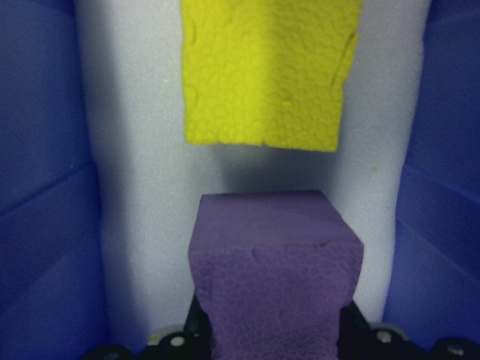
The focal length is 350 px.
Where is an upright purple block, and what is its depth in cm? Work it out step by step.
Position in the image: (274, 269)
Edges: (192, 276), (358, 276)
Apparent span = 358 - 192 = 166 px
Physical span ~ 6.0 cm
Distance = focal length * physical span / apparent span = 350 * 6.0 / 166 = 12.7 cm
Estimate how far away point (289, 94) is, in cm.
12.8
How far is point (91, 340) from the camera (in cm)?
20.3
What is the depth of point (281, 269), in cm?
12.2
